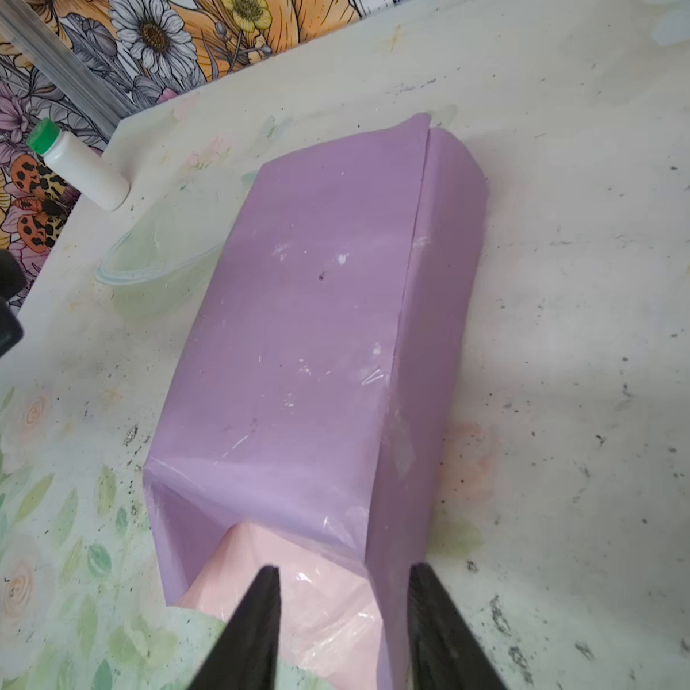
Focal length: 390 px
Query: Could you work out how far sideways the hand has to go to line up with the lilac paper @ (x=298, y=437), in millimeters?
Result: left by 18 millimeters
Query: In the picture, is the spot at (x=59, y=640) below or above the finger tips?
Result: below
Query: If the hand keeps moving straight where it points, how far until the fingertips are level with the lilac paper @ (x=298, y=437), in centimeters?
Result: 7.6 centimeters
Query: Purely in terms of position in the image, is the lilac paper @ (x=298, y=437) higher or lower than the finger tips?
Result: higher
